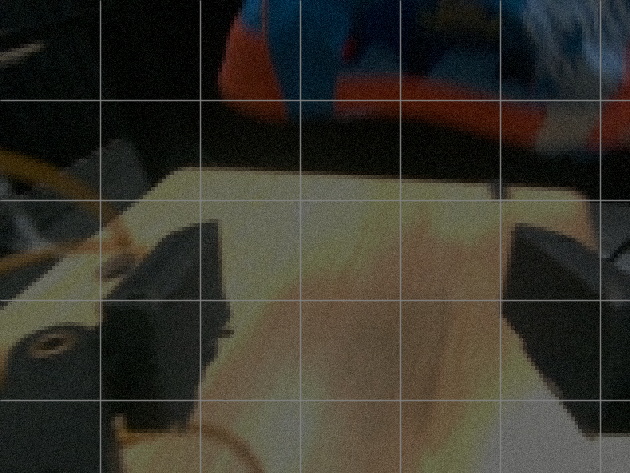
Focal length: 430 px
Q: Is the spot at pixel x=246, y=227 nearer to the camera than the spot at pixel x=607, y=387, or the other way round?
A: The spot at pixel x=607, y=387 is closest.
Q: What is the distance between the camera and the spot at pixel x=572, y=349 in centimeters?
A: The spot at pixel x=572, y=349 sits about 7.7 cm away.
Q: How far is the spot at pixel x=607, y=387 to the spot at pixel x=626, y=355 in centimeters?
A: 0.6 cm or so.
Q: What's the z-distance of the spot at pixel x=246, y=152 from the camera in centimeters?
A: The spot at pixel x=246, y=152 sits about 160.2 cm away.
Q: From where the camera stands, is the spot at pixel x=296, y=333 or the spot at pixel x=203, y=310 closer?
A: The spot at pixel x=203, y=310 sits closer.
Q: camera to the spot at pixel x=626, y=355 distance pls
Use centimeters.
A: It's roughly 6.8 cm from the lens.
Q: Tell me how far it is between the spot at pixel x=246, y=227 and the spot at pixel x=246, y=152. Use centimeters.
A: I'd say 110.7 cm.
